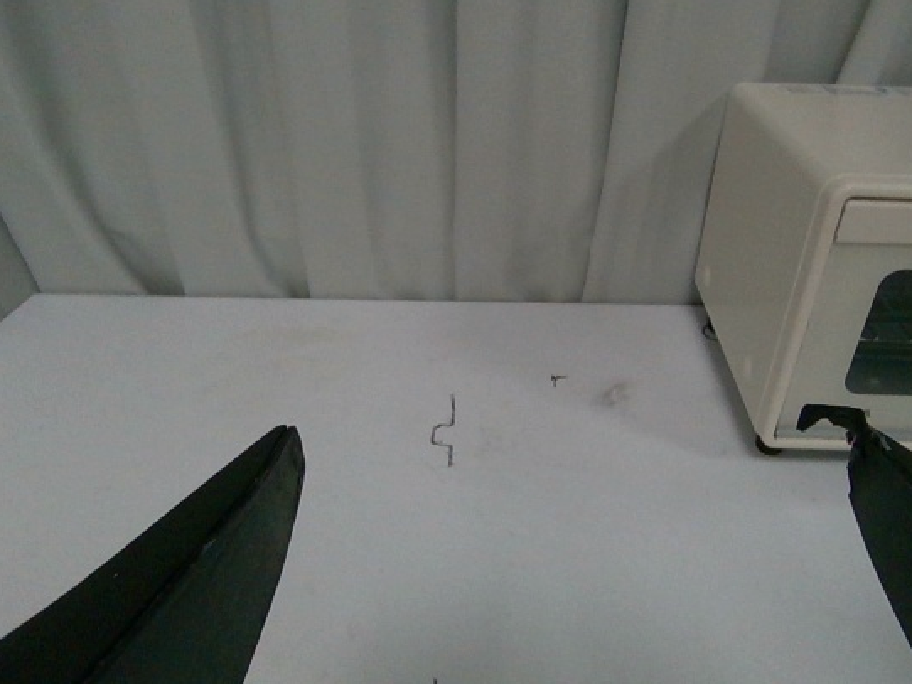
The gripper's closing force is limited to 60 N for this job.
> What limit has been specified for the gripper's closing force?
60 N
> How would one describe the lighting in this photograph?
Dim and fairly even
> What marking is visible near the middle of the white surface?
A thin, dark, angular line
> From the wrist camera, does the oven at (874, 265) show up left or right of the gripper? Answer in JSON.
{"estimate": "right"}
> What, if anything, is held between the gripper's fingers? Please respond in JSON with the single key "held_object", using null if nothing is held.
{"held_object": null}
> How much further along its pointing direction must the tool tip go to reach the level of the oven at (874, 265)? (Unit: cm) Answer in JSON.
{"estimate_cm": 23.7}
